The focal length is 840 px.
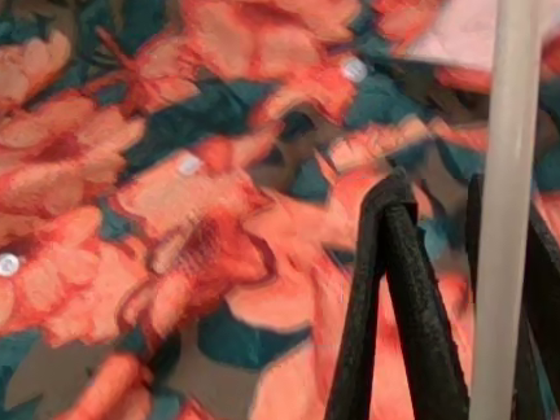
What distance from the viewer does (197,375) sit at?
0.386 meters

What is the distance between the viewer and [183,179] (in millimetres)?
451

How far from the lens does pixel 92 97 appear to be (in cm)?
50.6

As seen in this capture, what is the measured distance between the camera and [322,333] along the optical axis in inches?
14.79

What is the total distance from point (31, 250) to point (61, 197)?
33mm

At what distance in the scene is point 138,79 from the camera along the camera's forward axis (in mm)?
503

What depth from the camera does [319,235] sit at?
40.1 centimetres

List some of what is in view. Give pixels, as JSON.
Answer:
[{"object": "thin cream rod", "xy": [513, 90]}]

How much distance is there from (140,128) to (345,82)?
0.373 ft

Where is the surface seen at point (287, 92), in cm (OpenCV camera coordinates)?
(0.5, -6.3, 45.2)

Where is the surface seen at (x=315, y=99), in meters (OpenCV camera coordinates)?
(0.020, -0.058, 0.445)

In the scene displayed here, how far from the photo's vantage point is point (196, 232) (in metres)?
0.394

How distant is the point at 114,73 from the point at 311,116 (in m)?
0.139

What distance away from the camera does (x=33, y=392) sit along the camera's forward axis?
1.348 feet

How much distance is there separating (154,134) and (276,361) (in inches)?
6.19
